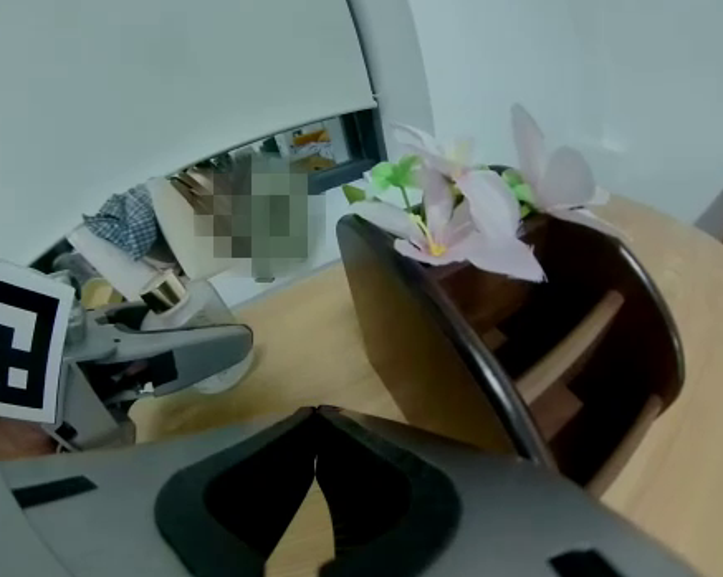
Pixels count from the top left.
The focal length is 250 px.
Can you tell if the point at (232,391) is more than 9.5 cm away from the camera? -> yes
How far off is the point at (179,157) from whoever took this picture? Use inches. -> about 19.1 in
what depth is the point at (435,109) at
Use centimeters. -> about 54.9 cm
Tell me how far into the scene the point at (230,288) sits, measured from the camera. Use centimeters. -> about 52.7 cm
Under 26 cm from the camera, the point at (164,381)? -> yes
